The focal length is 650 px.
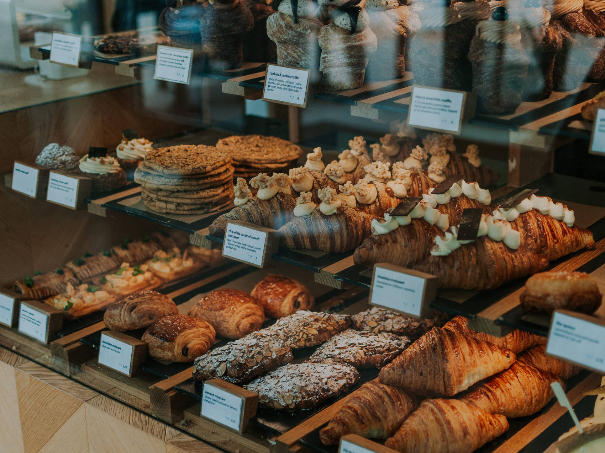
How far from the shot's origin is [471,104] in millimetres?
1596

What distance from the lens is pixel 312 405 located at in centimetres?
193

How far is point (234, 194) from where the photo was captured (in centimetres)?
232

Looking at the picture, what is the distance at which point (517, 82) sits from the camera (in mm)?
1604

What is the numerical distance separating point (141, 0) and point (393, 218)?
5.19 ft

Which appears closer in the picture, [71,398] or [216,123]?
[71,398]

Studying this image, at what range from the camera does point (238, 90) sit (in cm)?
208

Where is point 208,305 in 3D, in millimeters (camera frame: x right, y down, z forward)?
(-356, 301, 2467)

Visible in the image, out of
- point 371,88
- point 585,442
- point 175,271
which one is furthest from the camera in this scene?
point 175,271

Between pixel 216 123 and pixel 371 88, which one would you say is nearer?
pixel 371 88

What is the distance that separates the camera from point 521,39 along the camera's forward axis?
1.59 meters

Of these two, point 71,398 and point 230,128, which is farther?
point 230,128

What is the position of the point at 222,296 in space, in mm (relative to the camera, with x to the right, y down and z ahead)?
(-309, 270, 2505)

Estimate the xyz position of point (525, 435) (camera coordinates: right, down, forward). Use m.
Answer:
(0.61, 0.57, 1.77)

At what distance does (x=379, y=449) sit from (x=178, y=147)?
146 cm

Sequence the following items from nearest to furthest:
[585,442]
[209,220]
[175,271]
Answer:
[585,442]
[209,220]
[175,271]

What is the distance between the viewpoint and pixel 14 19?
2662 millimetres

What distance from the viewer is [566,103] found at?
64.8 inches

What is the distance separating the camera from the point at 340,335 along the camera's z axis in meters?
2.25

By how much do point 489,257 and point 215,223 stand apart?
2.95 feet

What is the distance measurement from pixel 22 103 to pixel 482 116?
6.49 feet

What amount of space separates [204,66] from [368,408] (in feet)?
4.09

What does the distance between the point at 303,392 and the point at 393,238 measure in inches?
21.8
